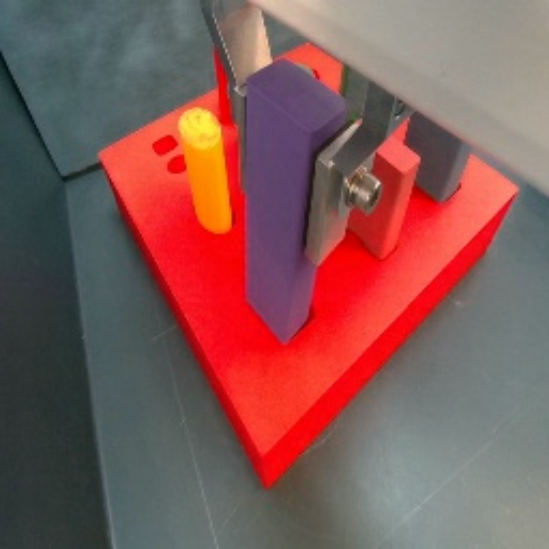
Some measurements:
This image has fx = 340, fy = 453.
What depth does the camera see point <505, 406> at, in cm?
21.4 cm
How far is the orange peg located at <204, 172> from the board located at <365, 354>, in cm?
12.1 cm
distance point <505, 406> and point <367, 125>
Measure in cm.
19.0 cm
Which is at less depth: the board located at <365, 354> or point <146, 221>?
the board located at <365, 354>
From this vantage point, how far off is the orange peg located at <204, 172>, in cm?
19.7 cm
